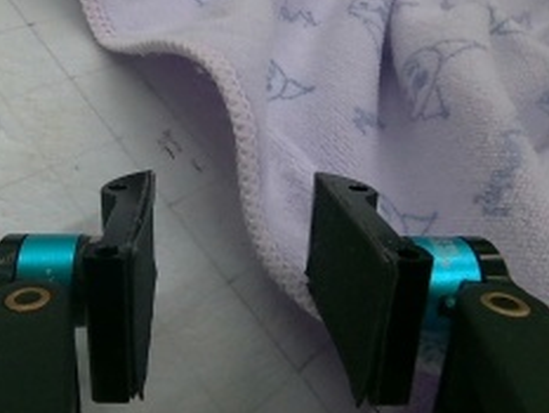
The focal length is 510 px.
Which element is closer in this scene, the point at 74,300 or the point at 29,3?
the point at 74,300

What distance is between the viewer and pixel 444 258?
8.2 cm

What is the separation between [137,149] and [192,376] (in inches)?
2.33

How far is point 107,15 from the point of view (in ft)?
0.479

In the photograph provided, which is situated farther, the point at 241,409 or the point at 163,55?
the point at 163,55

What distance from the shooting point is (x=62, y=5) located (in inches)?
5.85

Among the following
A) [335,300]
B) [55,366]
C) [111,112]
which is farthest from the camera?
[111,112]

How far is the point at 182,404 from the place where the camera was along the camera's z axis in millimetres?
101

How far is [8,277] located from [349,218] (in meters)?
0.054

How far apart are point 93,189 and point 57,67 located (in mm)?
42

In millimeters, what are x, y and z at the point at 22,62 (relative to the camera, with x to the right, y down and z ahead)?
(-69, -40, 130)

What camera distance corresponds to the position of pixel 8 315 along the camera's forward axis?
0.199 ft

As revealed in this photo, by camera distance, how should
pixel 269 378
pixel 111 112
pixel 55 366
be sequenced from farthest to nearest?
pixel 111 112 > pixel 269 378 > pixel 55 366

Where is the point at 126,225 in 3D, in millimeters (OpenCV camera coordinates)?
(-23, 3, 76)

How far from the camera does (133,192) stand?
87mm

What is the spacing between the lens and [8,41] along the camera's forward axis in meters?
0.132

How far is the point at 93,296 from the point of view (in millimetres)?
69

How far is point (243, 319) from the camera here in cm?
11.8

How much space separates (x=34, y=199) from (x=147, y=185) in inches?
1.52

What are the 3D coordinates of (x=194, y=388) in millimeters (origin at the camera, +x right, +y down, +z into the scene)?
(-17, 37, 104)

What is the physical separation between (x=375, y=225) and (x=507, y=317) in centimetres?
2.1

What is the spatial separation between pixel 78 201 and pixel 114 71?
0.047 metres

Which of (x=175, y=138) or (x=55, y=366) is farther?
(x=175, y=138)
